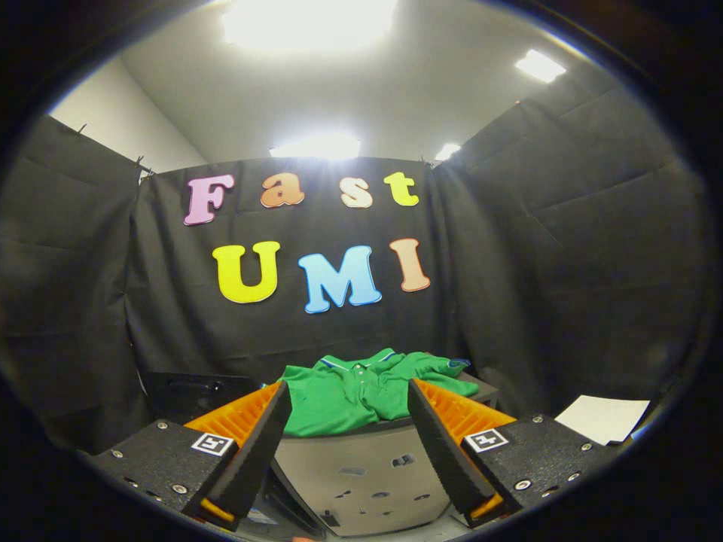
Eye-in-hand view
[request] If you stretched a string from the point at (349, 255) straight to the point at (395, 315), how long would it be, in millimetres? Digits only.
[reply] 390
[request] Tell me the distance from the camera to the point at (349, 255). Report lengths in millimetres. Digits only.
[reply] 1169
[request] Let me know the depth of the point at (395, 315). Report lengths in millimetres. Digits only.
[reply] 1129
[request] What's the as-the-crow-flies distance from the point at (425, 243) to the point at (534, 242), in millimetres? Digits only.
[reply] 575
